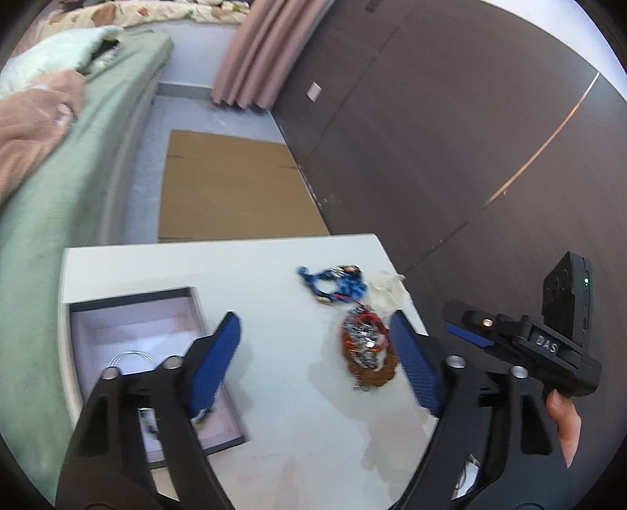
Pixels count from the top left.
How much distance separates the camera from point <401, 389>? Use inches.
The z-distance from the camera to point <401, 389> is 10.0 inches.
Less than 80 inches from the camera: is that where point <216, 195> is? Write 1 for yes and 0 for no.
1
How much farther from the camera is point <299, 229> than point <233, 301>? Use inches.
Taking point <233, 301> as the reference, point <299, 229> is farther away by 29.9 inches.
Say how far point <216, 195> is from point <297, 292>. Use inches.
Taking depth into account, point <216, 195> and point <297, 292> are 29.8 inches apart.
camera to point <297, 292> distance pls
Use inches.
The camera sees point <297, 292> at a depth of 10.7 inches.
Point <385, 279>: more than 6 inches from the lens or not? Write 1 for yes and 0 for no.
1
what depth is point <299, 90> at
Use inches.
From the lens, point <299, 90> is about 47.5 inches away.
